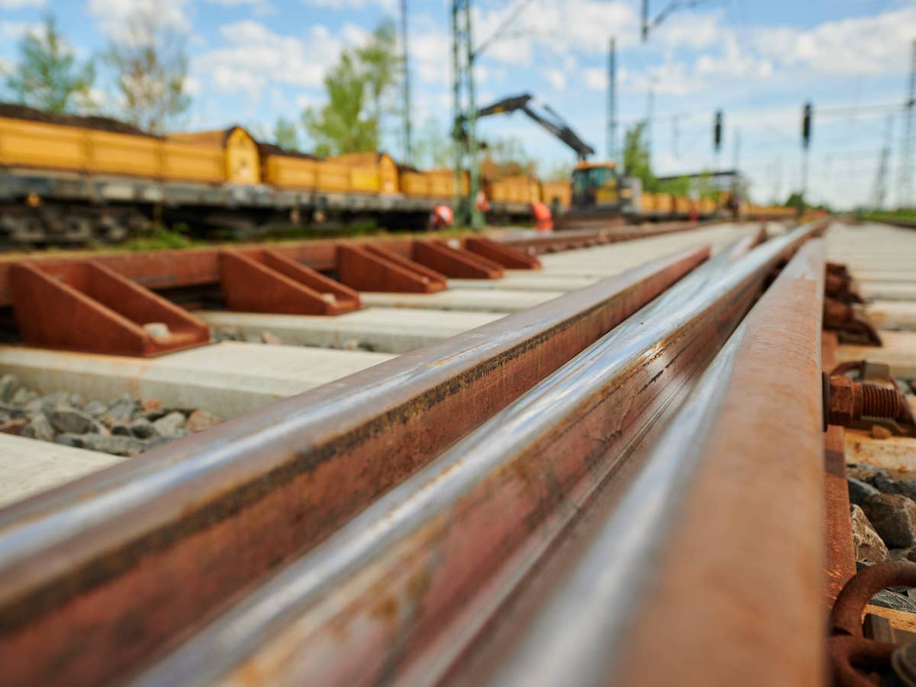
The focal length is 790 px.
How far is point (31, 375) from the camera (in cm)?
133.1
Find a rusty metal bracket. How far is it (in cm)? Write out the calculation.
Pixel: (97, 311)
Edge pixels: (13, 293), (209, 337)
Apparent size = sqrt((209 - 13)^2 + (337 - 293)^2) = 201 px
Physical size: about 36.0 cm
Distance = focal length * physical size / apparent size = 790 * 36.0 / 201 = 141.5 cm
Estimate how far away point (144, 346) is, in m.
1.333
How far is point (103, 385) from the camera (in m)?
1.276
